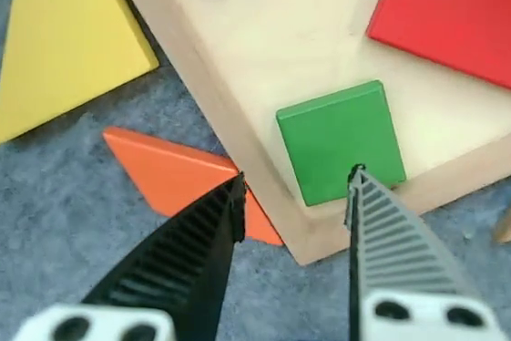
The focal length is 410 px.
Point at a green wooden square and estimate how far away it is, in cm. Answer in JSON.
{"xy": [340, 140], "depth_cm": 13.6}
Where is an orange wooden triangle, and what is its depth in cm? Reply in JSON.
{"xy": [171, 172], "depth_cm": 14.6}
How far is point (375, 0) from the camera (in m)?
0.131
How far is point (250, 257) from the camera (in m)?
0.163
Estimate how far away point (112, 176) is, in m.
0.158
